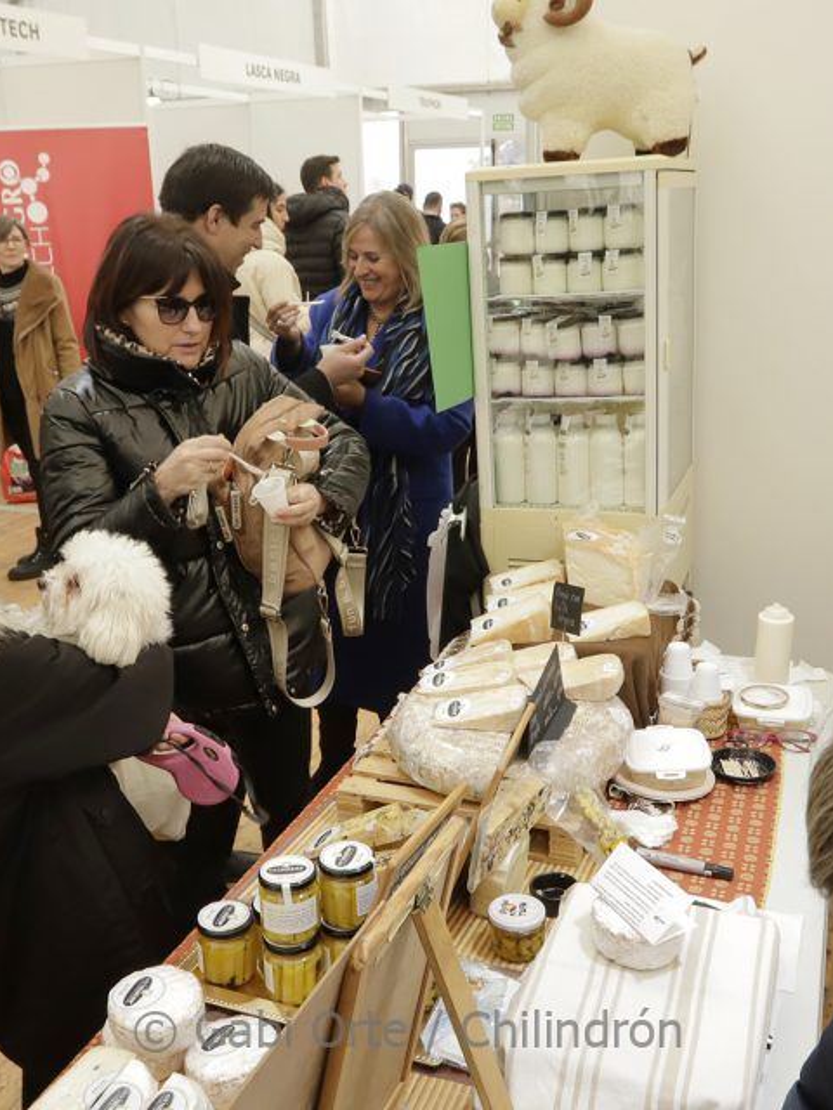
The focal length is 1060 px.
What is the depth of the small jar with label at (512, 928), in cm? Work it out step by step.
Edge pixels: (516, 893), (516, 964)
Actual span ≈ 9.9 cm
Span in pixels = 964 - 893 = 71 px
Distance from the camera = focal length * actual span / span in pixels = 1060 * 9.9 / 71 = 147.8 cm
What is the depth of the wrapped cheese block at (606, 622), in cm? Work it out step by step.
Edge pixels: (572, 639), (650, 627)
Actual span ≈ 16.2 cm
Span in pixels = sqrt((650 - 572)^2 + (639 - 627)^2) = 79 px
Distance from the camera = focal length * actual span / span in pixels = 1060 * 16.2 / 79 = 217.4 cm
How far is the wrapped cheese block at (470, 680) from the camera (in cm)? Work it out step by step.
Edge pixels: (415, 687), (515, 673)
Actual span ≈ 17.9 cm
Span in pixels = sqrt((515 - 415)^2 + (687 - 673)^2) = 101 px
Distance from the camera = focal length * actual span / span in pixels = 1060 * 17.9 / 101 = 187.9 cm
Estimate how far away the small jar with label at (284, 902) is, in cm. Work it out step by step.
Edge pixels: (287, 854), (287, 950)
Actual span ≈ 11.3 cm
Span in pixels = 950 - 854 = 96 px
Distance from the camera = focal length * actual span / span in pixels = 1060 * 11.3 / 96 = 124.8 cm
